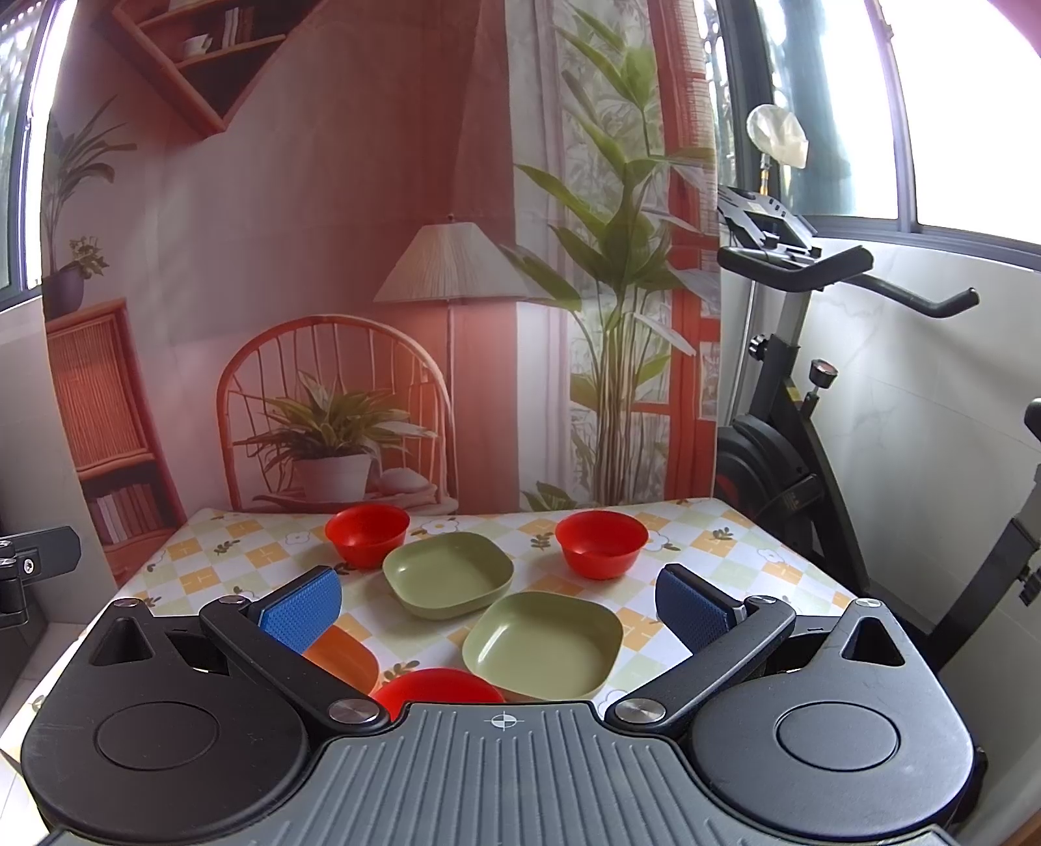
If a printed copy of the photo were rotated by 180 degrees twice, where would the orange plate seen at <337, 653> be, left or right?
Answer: Left.
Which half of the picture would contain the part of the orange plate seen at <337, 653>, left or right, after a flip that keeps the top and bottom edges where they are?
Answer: Right.
